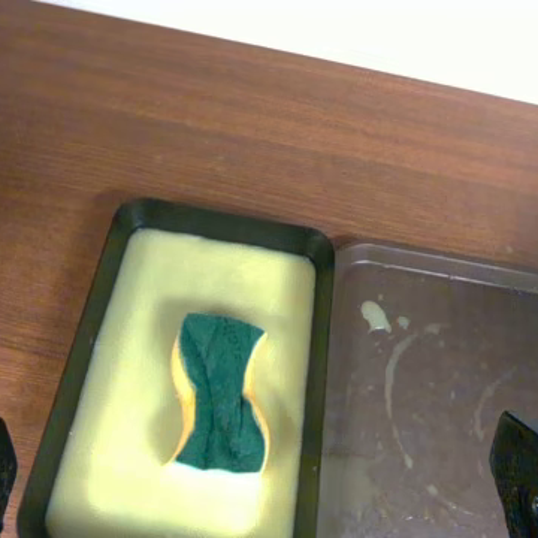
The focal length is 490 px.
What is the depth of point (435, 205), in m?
0.51
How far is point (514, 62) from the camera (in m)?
0.56
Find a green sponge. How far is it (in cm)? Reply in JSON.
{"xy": [218, 390], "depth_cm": 36.0}
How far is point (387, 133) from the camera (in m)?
0.55
